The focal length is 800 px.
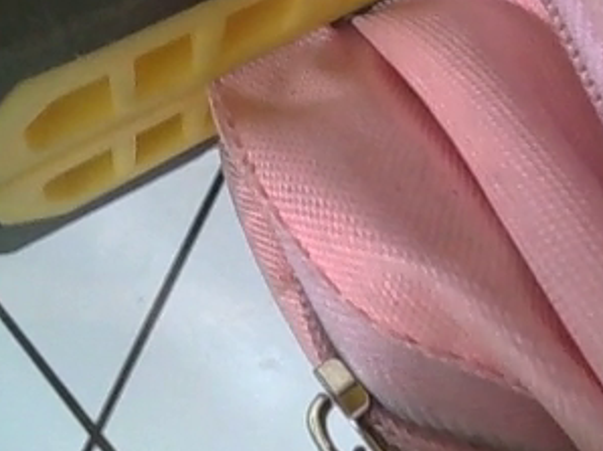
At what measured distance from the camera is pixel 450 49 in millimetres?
83

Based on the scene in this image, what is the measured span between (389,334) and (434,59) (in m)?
0.03

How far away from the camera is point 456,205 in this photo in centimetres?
7.8

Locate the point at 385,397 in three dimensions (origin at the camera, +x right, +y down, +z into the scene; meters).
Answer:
(0.009, 0.017, 0.080)

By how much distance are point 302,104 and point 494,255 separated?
3.0cm

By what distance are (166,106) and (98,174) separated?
15 mm

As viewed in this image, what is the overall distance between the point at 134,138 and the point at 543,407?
2.27 inches

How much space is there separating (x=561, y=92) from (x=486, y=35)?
0.01m

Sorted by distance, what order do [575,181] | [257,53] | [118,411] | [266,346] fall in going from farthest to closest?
[118,411] → [266,346] → [257,53] → [575,181]

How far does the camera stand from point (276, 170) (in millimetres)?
85

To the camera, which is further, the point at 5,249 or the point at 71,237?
the point at 71,237

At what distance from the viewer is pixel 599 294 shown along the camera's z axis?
0.07m

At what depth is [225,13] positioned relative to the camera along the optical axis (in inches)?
3.19

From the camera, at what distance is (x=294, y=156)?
8.4cm

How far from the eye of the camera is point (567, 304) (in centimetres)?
6.8

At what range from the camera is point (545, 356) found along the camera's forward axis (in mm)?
68

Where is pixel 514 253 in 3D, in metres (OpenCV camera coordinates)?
(0.020, 0.003, 0.074)

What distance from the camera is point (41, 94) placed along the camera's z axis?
0.245 feet

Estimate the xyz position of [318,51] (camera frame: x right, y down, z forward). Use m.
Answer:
(0.002, -0.022, 0.099)

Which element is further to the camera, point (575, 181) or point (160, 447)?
point (160, 447)

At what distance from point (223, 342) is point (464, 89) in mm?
143

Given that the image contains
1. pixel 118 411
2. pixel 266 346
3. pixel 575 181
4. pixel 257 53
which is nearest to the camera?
pixel 575 181

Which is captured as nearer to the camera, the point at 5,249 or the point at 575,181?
the point at 575,181
